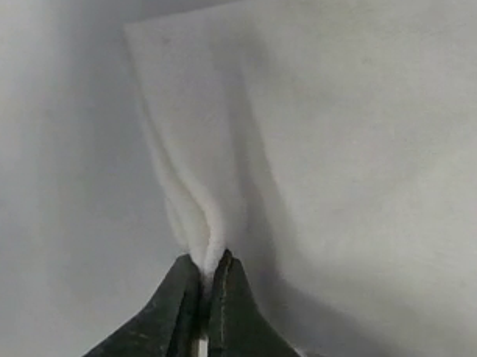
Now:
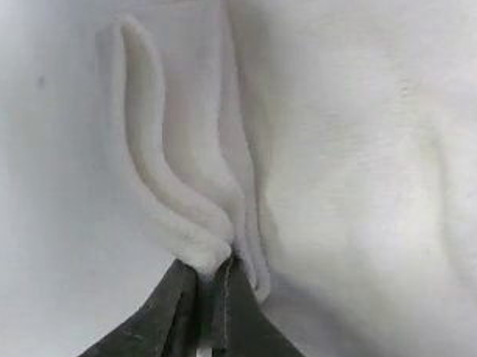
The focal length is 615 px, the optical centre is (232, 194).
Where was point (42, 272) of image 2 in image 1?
[50, 280]
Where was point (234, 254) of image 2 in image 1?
moved
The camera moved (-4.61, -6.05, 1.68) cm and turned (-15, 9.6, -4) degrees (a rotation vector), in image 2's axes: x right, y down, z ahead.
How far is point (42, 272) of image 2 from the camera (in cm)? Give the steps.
Match in image 1: (50, 280)
Lens distortion: small
Corrected for the turn = (50, 280) rotated by (15, -9.6, 4) degrees = (-70, 100)
Parallax in y = 100 - 272 = -172 px
Pixels from centre = 100 - 194 = -94 px
Depth = (focal length * move down - pixels from centre * move ahead) / parallax = (615 * (-6.05) - (-94) * 1.68) / (-172) = (-3720.75 - (-157.92)) / (-172) = -3562.83 / (-172) = 20.7 cm
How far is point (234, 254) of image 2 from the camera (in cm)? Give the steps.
Match in image 1: it moved, so can't triangulate
Depth ≈ 14.2 cm
